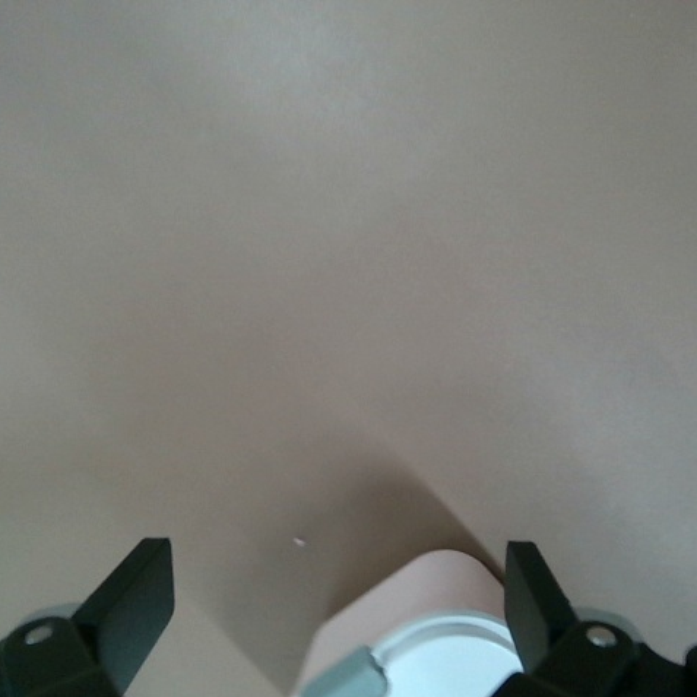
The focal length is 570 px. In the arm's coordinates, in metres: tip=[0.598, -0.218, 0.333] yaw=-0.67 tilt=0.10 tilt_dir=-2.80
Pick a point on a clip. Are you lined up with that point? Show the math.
Clip: pixel (347, 680)
Spot straight below the gripper: (382, 362)
Error right in the image ~ -0.021 m
Error up in the image ~ -0.190 m
Image right, in the arm's axes = (cos(yaw), sin(yaw)) = (cos(-0.67), sin(-0.67)) = (0.784, -0.621)
Image up, in the arm's axes = (-sin(yaw), cos(yaw)) = (0.621, 0.784)
Move = error right * image right + error up * image up = -0.021 * (0.784, -0.621) + (-0.190) * (0.621, 0.784) = (-0.134, -0.136) m
Target = tip + move = (0.598, -0.218) + (-0.134, -0.136) = (0.464, -0.354) m
Distance to move = sqrt((-0.134)**2 + (-0.136)**2) = 0.191 m
Lined up (within 0.02 m)? 0.191 >= 0.02, so no
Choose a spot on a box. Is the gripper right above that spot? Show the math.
Box: pixel (444, 631)
Spot straight below the gripper: (382, 362)
Error right in the image ~ 0.044 m
Error up in the image ~ -0.155 m
Image right, in the arm's axes = (cos(yaw), sin(yaw)) = (cos(-0.67), sin(-0.67)) = (0.784, -0.621)
Image up, in the arm's axes = (-sin(yaw), cos(yaw)) = (0.621, 0.784)
Move = error right * image right + error up * image up = 0.044 * (0.784, -0.621) + (-0.155) * (0.621, 0.784) = (-0.062, -0.149) m
Target = tip + move = (0.598, -0.218) + (-0.062, -0.149) = (0.536, -0.367) m
Distance to move = sqrt((-0.062)**2 + (-0.149)**2) = 0.161 m
Lined up (within 0.02 m)? 0.161 >= 0.02, so no
